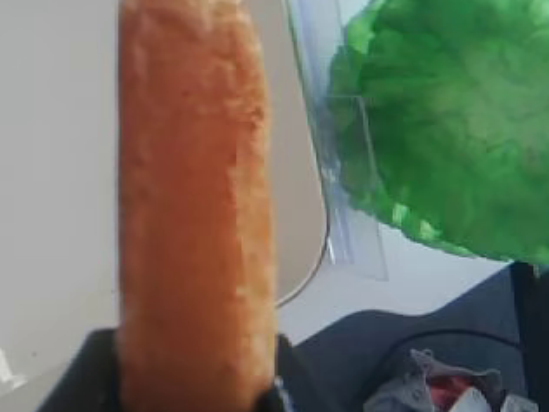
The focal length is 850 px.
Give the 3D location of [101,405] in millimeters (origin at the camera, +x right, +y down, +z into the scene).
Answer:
(-19, 22, 93)

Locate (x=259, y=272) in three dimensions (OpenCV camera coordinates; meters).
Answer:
(-0.002, 0.007, 0.093)

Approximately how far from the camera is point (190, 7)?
97 millimetres

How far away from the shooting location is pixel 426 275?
0.42m

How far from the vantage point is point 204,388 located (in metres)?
0.09

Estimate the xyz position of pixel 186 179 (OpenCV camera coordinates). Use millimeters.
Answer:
(-10, -3, 92)

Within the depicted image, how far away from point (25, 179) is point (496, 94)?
171 mm

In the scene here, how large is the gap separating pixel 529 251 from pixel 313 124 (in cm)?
9.4

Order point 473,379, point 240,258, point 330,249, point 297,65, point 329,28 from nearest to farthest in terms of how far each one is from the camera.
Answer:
point 240,258, point 297,65, point 329,28, point 330,249, point 473,379

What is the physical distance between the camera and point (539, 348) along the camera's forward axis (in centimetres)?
50.9

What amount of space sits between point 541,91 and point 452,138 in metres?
0.04

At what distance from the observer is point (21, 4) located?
0.27m

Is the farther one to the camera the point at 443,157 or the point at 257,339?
the point at 443,157

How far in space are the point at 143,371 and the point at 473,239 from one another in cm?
27.5

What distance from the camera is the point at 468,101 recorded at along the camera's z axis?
1.074 ft

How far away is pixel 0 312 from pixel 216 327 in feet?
0.68

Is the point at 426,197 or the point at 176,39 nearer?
the point at 176,39

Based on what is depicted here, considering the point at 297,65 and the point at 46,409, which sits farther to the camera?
the point at 297,65

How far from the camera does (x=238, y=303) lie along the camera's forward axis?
0.09m

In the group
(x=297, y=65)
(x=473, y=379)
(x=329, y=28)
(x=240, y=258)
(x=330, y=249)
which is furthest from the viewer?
(x=473, y=379)

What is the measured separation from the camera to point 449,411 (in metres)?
1.53

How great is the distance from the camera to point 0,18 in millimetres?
263

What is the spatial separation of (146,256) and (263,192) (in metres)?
0.01
